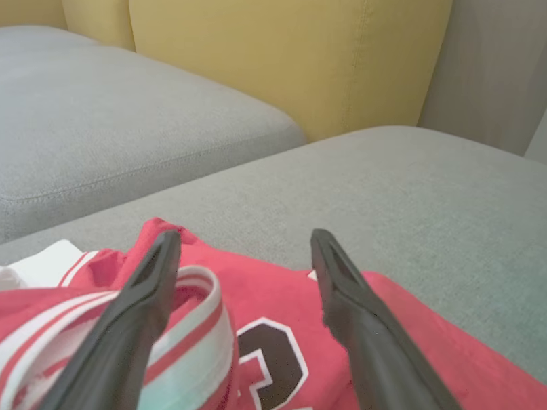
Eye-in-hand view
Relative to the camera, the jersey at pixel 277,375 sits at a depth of 0.146 m.
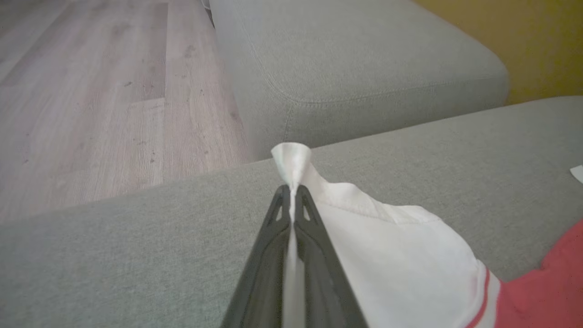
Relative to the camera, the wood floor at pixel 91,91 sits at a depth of 0.862 m.
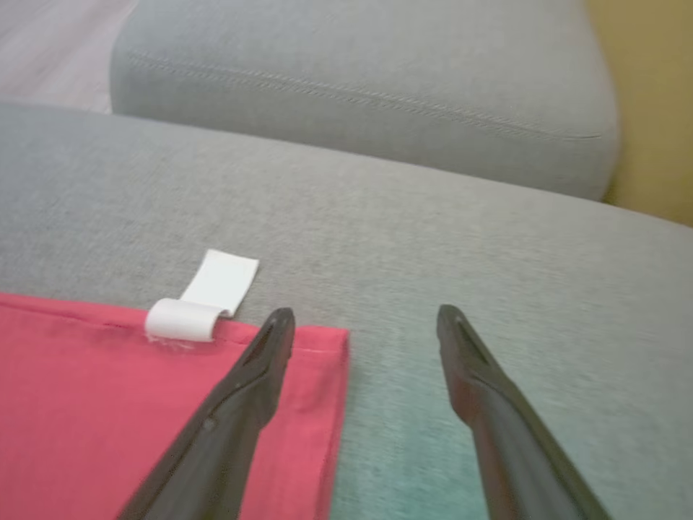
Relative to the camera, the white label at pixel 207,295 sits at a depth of 0.157 m.
